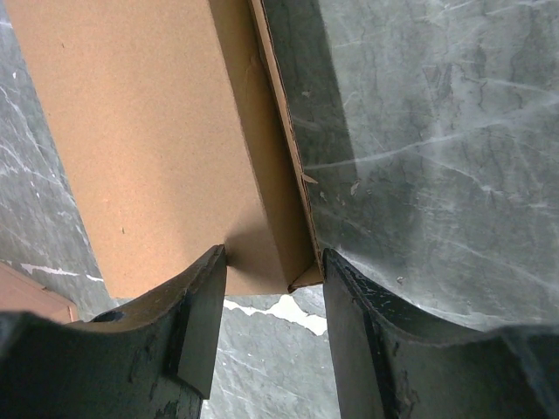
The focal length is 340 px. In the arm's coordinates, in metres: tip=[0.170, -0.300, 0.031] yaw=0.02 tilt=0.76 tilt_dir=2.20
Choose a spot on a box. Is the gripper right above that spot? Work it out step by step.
Box: pixel (154, 91)
Where the gripper would land: (281, 254)
Offset right in the image: about -0.055 m
Offset up in the image: about 0.069 m
Image right, in the arm's axes = (cos(yaw), sin(yaw)) = (cos(0.02), sin(0.02)) = (1.000, 0.020)
Image up, in the arm's axes = (-sin(yaw), cos(yaw)) = (-0.020, 1.000)
Move = offset right * image right + offset up * image up = -0.055 * (1.000, 0.020) + 0.069 * (-0.020, 1.000) = (-0.056, 0.068) m
Target = tip + move = (0.170, -0.300) + (-0.056, 0.068) = (0.114, -0.232) m
Length of the move = sqrt((-0.056)^2 + 0.068^2) = 0.088 m
Lined up (within 0.02 m)? 0.088 >= 0.02, so no
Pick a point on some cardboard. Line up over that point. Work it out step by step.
Cardboard: pixel (22, 294)
Where the gripper would land: (281, 254)
Offset right in the image: about -0.276 m
Offset up in the image: about -0.097 m
Image right, in the arm's axes = (cos(yaw), sin(yaw)) = (cos(0.02), sin(0.02)) = (1.000, 0.020)
Image up, in the arm's axes = (-sin(yaw), cos(yaw)) = (-0.020, 1.000)
Move = offset right * image right + offset up * image up = -0.276 * (1.000, 0.020) + (-0.097) * (-0.020, 1.000) = (-0.274, -0.103) m
Target = tip + move = (0.170, -0.300) + (-0.274, -0.103) = (-0.104, -0.403) m
Length of the move = sqrt((-0.274)^2 + (-0.103)^2) = 0.293 m
Lined up to begin with (within 0.02 m)? 0.293 >= 0.02, so no
